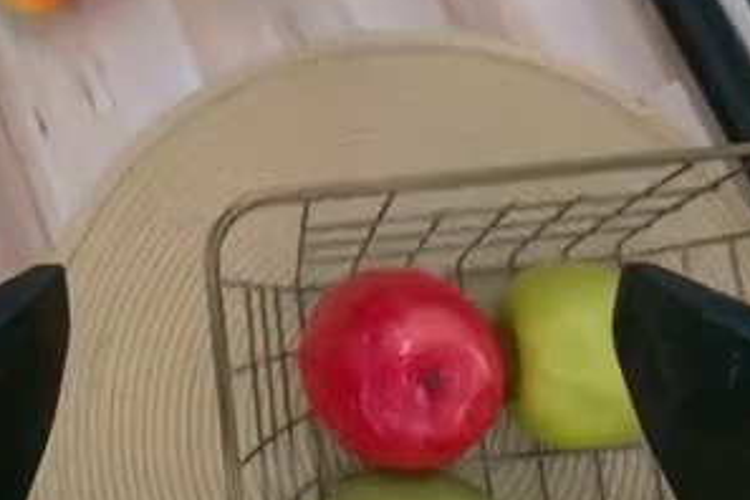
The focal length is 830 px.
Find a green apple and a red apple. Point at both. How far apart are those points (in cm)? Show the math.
Green apple: at (564, 352), depth ≈ 31.4 cm
Red apple: at (402, 364), depth ≈ 30.7 cm
Offset in the image plane ≈ 6.3 cm
Depth offset = 31.4 − 30.7 = 0.7 cm
Distance = √(offset in the image plane² + depth offset²) = √(6.3² + 0.7²) = 6.3 cm
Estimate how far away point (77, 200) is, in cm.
39.8
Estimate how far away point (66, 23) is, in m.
0.42
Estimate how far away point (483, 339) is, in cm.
31.4
